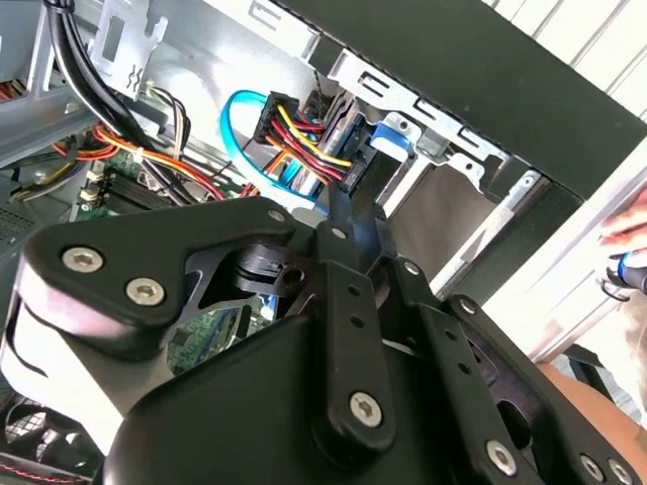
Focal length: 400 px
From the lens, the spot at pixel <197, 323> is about 42.1 cm away.
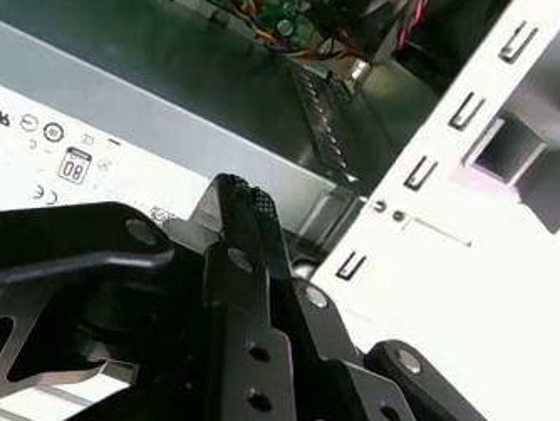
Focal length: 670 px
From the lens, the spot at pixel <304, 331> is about 11.3 cm away.
